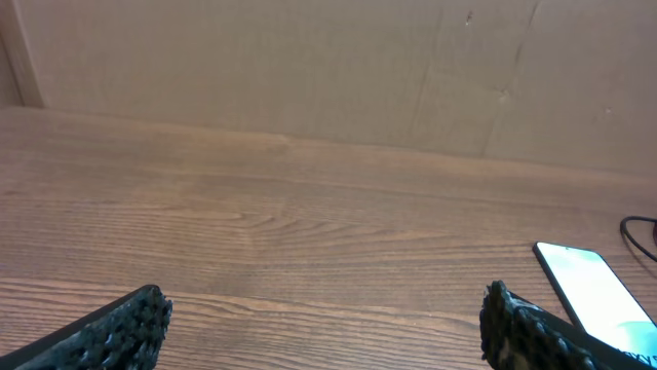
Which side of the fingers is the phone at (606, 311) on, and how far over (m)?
Right 0.267 meters.
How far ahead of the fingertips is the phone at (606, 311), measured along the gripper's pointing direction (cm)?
Roughly 16.2 centimeters.
